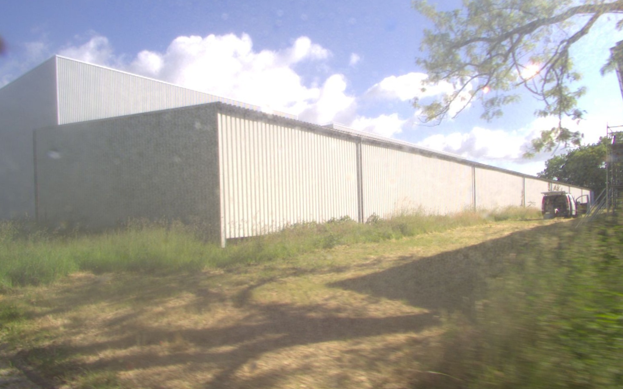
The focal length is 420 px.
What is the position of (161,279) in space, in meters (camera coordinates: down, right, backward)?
(1.63, -3.01, -8.43)

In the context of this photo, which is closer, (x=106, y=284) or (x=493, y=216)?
(x=106, y=284)

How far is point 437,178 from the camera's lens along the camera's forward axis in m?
25.1

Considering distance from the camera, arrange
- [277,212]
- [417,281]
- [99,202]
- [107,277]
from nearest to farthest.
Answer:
[417,281] → [107,277] → [277,212] → [99,202]

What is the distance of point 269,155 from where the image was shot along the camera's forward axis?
46.4ft

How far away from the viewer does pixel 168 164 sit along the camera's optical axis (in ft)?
46.6

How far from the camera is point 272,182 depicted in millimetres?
14186

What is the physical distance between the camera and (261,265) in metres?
9.55

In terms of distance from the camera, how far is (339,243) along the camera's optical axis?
1341 cm

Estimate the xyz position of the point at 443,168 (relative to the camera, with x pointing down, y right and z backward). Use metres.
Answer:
(-1.53, 8.03, -25.78)

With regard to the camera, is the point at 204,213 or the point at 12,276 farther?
the point at 204,213

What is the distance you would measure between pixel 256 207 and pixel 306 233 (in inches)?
70.1

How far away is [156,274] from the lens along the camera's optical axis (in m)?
9.13

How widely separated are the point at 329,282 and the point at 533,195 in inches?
1741

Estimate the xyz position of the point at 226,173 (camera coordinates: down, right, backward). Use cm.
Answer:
(-61, -253, -1266)

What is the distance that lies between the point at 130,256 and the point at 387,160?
13.5 m

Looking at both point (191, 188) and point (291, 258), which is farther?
point (191, 188)

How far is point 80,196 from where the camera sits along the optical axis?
1836 centimetres

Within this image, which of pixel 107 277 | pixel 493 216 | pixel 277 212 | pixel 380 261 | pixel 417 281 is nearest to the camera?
pixel 417 281

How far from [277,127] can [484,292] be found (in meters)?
9.49

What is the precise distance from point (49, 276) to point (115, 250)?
1.69 metres

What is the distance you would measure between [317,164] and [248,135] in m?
3.55

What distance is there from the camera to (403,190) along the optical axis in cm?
2155
